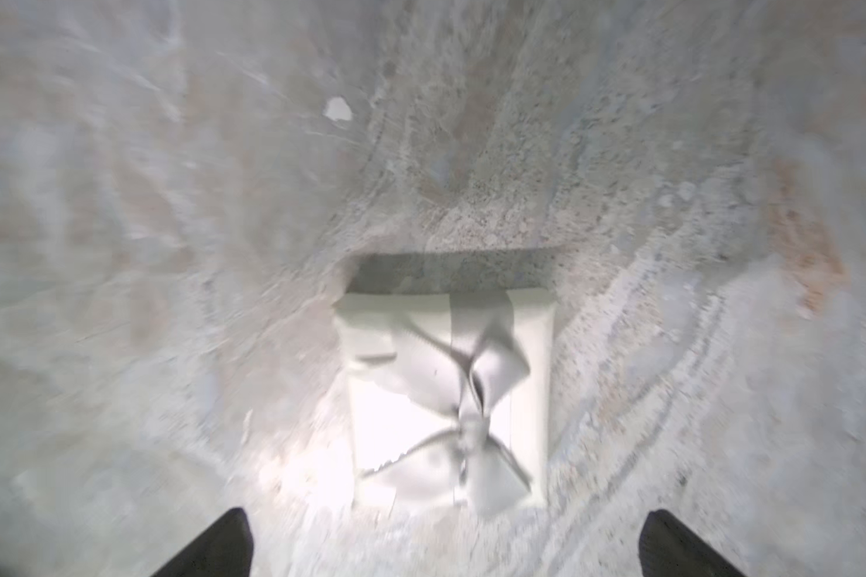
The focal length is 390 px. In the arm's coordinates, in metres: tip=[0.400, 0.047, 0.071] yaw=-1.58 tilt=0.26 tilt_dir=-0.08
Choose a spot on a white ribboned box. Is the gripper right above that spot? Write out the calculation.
White ribboned box: at (392, 424)
Spot straight below the gripper: (440, 439)
Gap right in the picture ≈ -0.016 m
Gap up in the picture ≈ 0.005 m
Picture right, in the arm's axes = (cos(yaw), sin(yaw)) = (cos(-1.58), sin(-1.58)) = (-0.009, -1.000)
Picture up, in the arm's axes = (-sin(yaw), cos(yaw)) = (1.000, -0.009)
Move = gap right × picture right + gap up × picture up = -0.016 × (-0.009, -1.000) + 0.005 × (1.000, -0.009) = (0.005, 0.016) m
New position = tip + move = (0.400, 0.047) + (0.005, 0.016) = (0.405, 0.063) m
Length of the move = √(0.005² + 0.016²) = 0.017 m
Lined up (within 0.02 m)? 0.017 < 0.02, so yes
